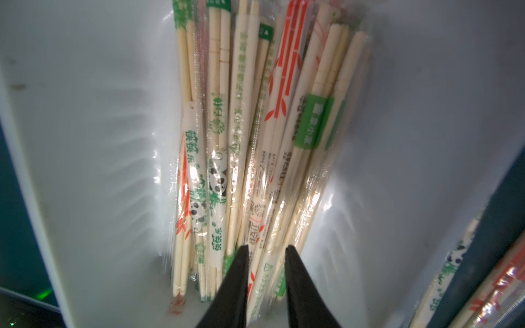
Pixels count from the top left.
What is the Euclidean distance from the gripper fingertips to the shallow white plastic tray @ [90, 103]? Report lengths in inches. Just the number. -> 4.6
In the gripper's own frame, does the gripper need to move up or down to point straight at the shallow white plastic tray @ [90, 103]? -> up
